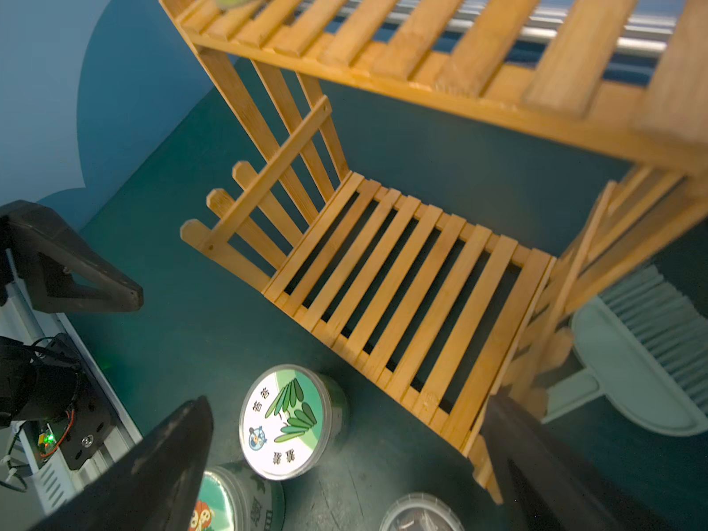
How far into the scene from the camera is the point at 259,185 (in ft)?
1.017

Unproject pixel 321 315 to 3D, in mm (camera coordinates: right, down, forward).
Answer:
(-40, 56, 372)

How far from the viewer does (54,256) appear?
17.3cm

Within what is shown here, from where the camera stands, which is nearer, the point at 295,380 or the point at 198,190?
the point at 295,380

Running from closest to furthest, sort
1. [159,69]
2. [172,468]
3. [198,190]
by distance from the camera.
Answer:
[172,468], [198,190], [159,69]

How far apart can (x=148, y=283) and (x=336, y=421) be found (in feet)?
1.278

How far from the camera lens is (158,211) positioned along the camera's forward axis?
1.777 feet

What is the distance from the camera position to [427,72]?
4.86 inches

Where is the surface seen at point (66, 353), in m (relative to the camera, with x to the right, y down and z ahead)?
(-0.437, 0.124, 0.446)

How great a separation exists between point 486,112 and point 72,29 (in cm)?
72.6

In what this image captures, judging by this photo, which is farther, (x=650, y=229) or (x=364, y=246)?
(x=364, y=246)

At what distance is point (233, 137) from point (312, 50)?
496mm

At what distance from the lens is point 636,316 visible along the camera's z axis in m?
0.311

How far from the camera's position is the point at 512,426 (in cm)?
8.8

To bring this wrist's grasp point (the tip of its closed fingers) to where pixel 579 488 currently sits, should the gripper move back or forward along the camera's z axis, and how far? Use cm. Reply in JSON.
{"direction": "back", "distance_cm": 3.2}

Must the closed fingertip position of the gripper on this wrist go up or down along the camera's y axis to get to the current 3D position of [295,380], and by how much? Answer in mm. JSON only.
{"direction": "down", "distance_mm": 54}

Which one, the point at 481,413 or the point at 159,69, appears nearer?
the point at 481,413

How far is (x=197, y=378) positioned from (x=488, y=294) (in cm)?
37.8

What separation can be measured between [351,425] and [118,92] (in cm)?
70.9

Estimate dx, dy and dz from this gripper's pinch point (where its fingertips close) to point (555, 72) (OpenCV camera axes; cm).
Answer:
(7.5, -11.0, 0.8)

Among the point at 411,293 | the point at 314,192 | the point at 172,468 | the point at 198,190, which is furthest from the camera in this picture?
the point at 198,190

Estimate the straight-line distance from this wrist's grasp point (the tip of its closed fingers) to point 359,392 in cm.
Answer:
26.4

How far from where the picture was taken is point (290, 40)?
0.154 m

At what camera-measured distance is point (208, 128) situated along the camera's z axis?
60.8cm

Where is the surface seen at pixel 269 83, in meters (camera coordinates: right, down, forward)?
(-0.078, -0.157, 0.264)

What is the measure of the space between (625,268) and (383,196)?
30.3 centimetres

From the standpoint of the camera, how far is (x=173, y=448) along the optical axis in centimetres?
8.1
